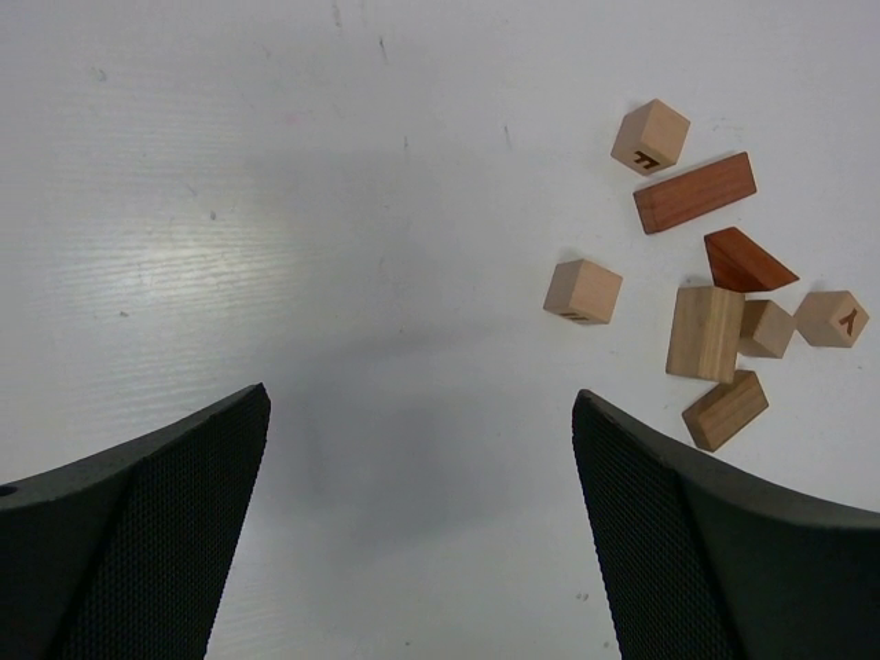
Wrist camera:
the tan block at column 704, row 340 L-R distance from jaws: 17.3 cm to the right
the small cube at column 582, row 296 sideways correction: 8.7 cm to the right
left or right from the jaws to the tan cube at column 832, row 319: right
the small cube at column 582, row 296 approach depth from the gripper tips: 13.2 cm
